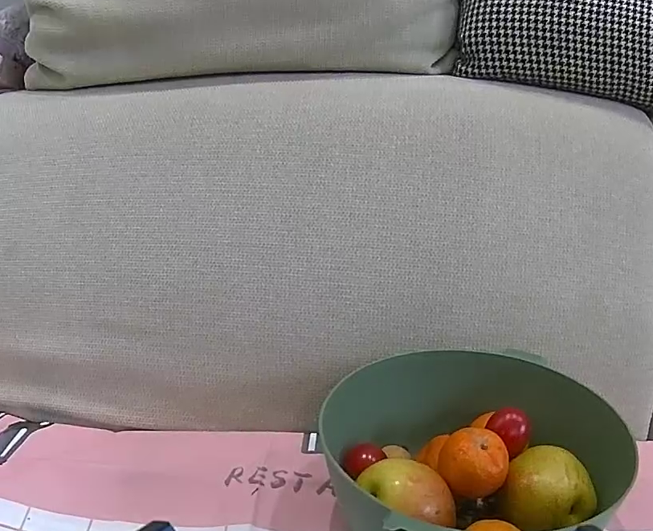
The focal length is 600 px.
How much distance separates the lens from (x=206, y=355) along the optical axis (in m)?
0.463

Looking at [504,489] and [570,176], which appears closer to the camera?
[504,489]

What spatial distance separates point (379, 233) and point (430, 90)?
0.132m

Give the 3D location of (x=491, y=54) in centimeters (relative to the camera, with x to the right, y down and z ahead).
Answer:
(13.7, -19.0, 50.1)

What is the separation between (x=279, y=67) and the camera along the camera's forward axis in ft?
1.669

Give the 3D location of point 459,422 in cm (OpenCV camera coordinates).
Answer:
(9.6, 11.2, 42.5)

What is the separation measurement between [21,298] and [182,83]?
0.739ft

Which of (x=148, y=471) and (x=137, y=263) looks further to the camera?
(x=137, y=263)

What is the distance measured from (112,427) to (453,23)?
0.462 m

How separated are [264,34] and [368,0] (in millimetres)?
91

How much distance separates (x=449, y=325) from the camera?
1.476 feet

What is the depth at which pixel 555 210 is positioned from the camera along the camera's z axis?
452 mm

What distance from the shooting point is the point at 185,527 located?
358mm

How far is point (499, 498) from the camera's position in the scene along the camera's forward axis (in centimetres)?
34.1

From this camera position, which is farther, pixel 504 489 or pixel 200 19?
pixel 200 19

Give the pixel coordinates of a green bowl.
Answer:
(610,480)

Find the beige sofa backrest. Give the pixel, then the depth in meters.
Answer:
(256, 231), 0.461 meters

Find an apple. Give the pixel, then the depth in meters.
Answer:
(413, 488), 0.318 meters

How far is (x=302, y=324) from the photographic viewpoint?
1.498ft

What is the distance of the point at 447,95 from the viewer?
47.9 cm

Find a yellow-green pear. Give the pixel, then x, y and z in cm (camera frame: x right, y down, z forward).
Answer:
[547,488], at (13.1, 12.9, 32.7)
